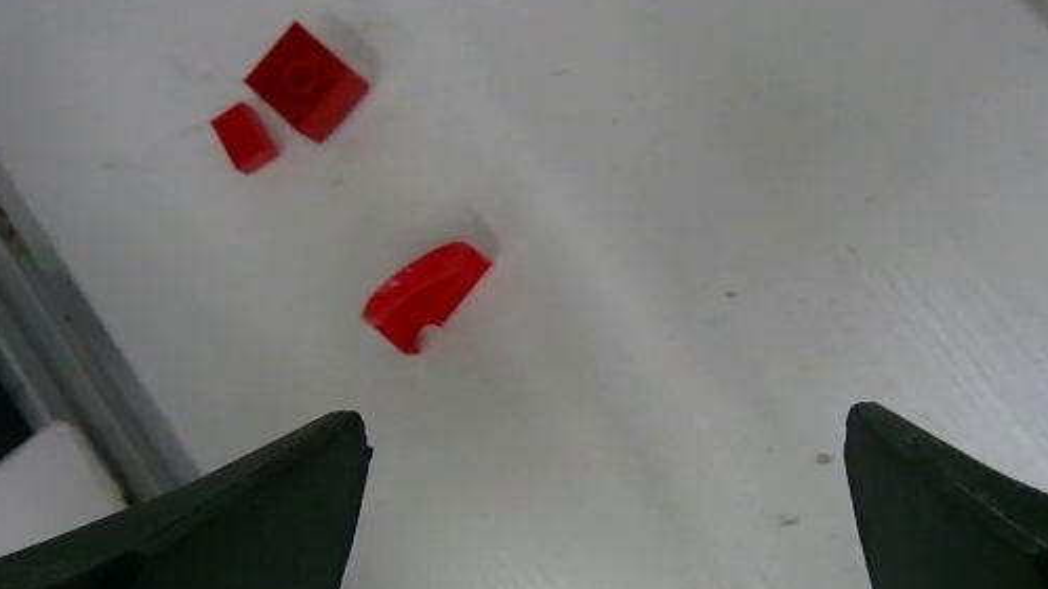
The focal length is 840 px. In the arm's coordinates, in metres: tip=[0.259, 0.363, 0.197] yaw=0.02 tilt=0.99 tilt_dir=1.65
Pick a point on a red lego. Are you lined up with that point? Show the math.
Red lego: at (238, 127)
Going straight down, the gripper lands at: (660, 416)
Error right in the picture ≈ -0.165 m
Error up in the picture ≈ 0.115 m
Picture right, in the arm's axes = (cos(yaw), sin(yaw)) = (cos(0.02), sin(0.02)) = (1.000, 0.020)
Picture up, in the arm's axes = (-sin(yaw), cos(yaw)) = (-0.020, 1.000)
Move = error right · picture right + error up · picture up = -0.165 · (1.000, 0.020) + 0.115 · (-0.020, 1.000) = (-0.167, 0.112) m
Goal = tip + move = (0.259, 0.363) + (-0.167, 0.112) = (0.092, 0.475) m
Length of the move = √((-0.167)² + 0.112²) = 0.201 m
Lined up (within 0.02 m)? 0.201 ≥ 0.02, so no
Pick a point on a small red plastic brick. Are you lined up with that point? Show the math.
Small red plastic brick: at (304, 80)
Going straight down, the gripper lands at: (660, 416)
Error right in the picture ≈ -0.133 m
Error up in the picture ≈ 0.129 m
Picture right, in the arm's axes = (cos(yaw), sin(yaw)) = (cos(0.02), sin(0.02)) = (1.000, 0.020)
Picture up, in the arm's axes = (-sin(yaw), cos(yaw)) = (-0.020, 1.000)
Move = error right · picture right + error up · picture up = -0.133 · (1.000, 0.020) + 0.129 · (-0.020, 1.000) = (-0.136, 0.126) m
Goal = tip + move = (0.259, 0.363) + (-0.136, 0.126) = (0.123, 0.489) m
Length of the move = √((-0.136)² + 0.126²) = 0.185 m
Lined up (within 0.02 m)? 0.185 ≥ 0.02, so no
